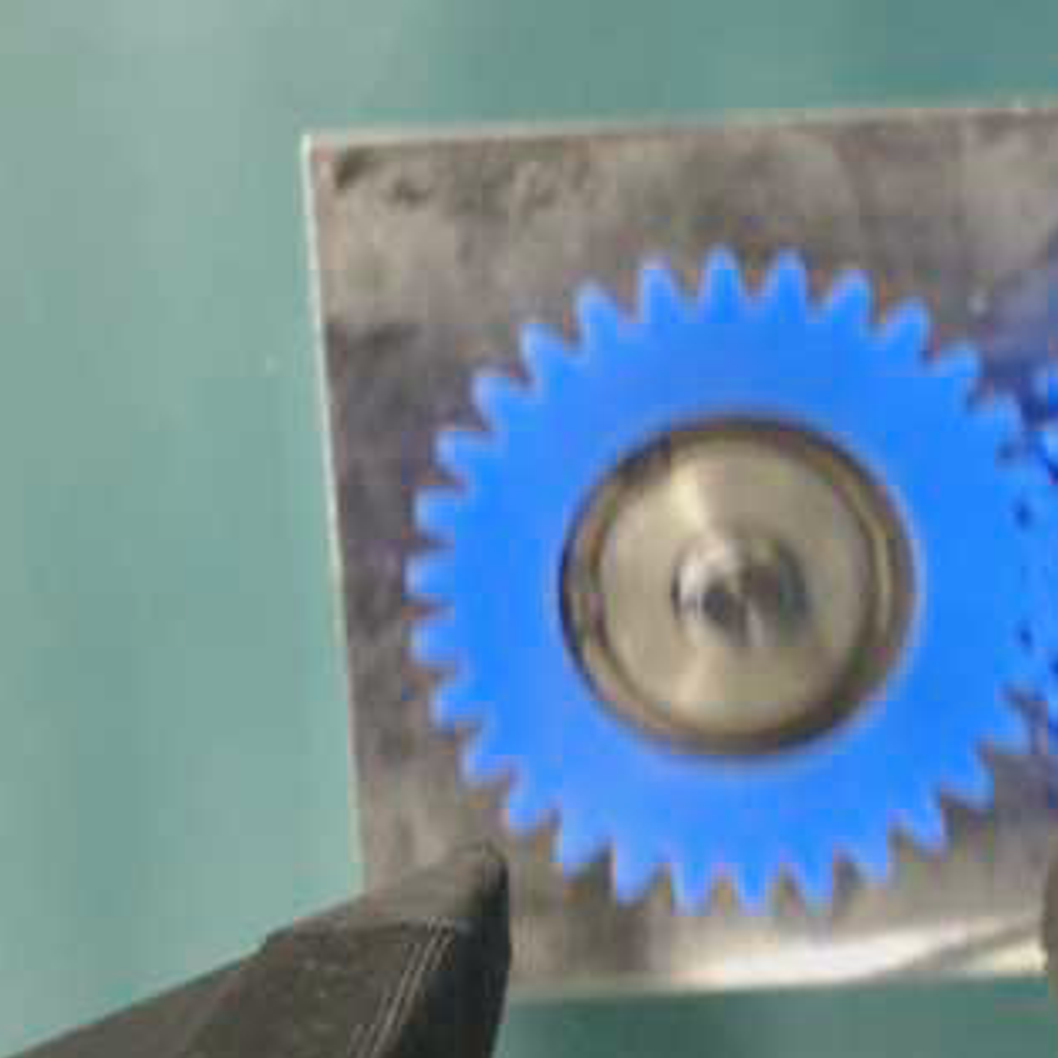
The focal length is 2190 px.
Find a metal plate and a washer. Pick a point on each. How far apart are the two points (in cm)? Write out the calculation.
Metal plate: at (402, 237), depth ≈ 24.6 cm
Washer: at (631, 608), depth ≈ 21.4 cm
Offset in the image plane ≈ 5.2 cm
Depth offset = 24.6 − 21.4 = 3.2 cm
Distance = √(offset in the image plane² + depth offset²) = √(5.2² + 3.2²) = 6.1 cm
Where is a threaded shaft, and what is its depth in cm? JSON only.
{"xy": [742, 594], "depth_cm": 20.1}
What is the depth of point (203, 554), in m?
0.278
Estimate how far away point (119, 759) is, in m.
0.282
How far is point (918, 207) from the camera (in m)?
0.247
